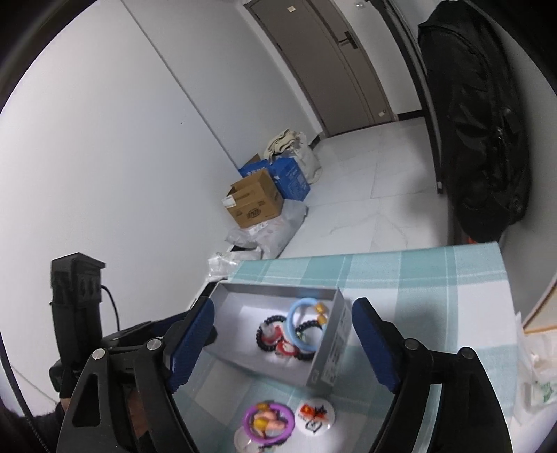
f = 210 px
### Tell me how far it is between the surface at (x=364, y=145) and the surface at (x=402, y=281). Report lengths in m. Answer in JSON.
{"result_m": 1.767}

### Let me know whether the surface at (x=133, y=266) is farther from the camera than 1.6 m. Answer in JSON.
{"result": false}

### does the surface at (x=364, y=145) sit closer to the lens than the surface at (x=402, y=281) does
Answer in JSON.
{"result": false}

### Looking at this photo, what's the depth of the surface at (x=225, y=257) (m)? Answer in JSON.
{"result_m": 1.093}

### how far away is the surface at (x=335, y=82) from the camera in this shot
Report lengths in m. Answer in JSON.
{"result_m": 1.746}

